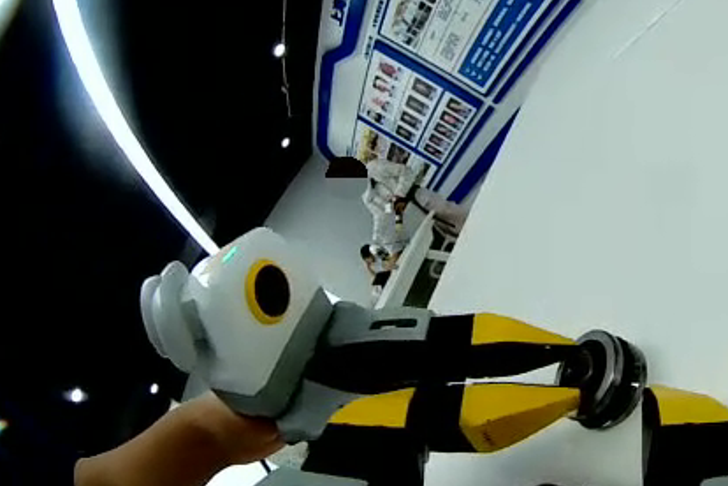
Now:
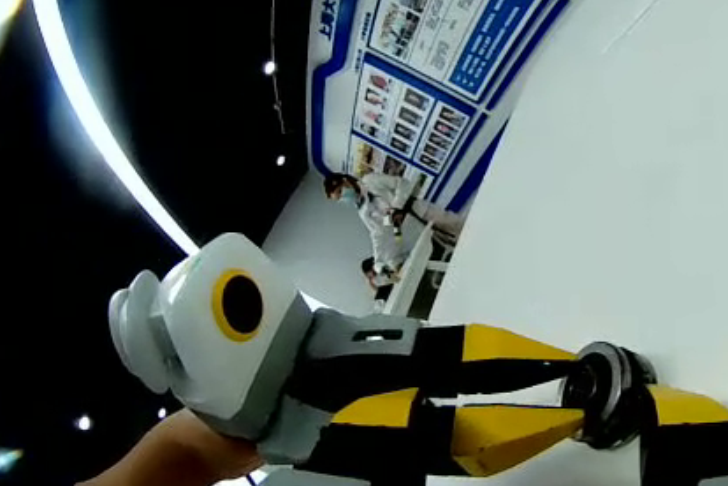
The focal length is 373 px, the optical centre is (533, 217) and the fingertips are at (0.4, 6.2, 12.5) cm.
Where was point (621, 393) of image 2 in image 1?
[614, 378]
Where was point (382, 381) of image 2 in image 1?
[396, 365]
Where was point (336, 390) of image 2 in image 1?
[353, 372]
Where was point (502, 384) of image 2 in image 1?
[506, 368]
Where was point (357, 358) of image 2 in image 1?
[374, 344]
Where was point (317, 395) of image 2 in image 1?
[335, 377]
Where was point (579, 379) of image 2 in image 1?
[576, 362]
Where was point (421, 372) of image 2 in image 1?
[432, 356]
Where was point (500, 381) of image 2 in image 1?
[505, 364]
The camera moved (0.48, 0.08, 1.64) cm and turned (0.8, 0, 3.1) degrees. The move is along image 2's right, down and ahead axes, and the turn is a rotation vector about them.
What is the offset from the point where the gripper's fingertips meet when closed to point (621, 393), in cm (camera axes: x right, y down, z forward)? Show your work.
Match in image 1: (614, 378)
Lens distortion: too large to triangulate
Depth ≈ 11.7 cm
Right of the camera ≈ 3.1 cm
Down from the camera ≈ 6.1 cm
Offset = (right, down, depth) - fingertips = (3.1, 6.1, 11.7) - (0.4, 6.2, 12.5) = (2.7, -0.1, -0.8) cm
Would the fingertips close on that exact spot? maybe
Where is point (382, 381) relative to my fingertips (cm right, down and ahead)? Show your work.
Match in image 1: (396, 365)
Lens distortion: too large to triangulate
Depth ≈ 14.3 cm
Right of the camera ≈ -6.6 cm
Down from the camera ≈ 7.2 cm
Offset = (right, down, depth) - fingertips = (-6.6, 7.2, 14.3) - (0.4, 6.2, 12.5) = (-7.0, 1.0, 1.8) cm
Would the fingertips close on that exact spot? no
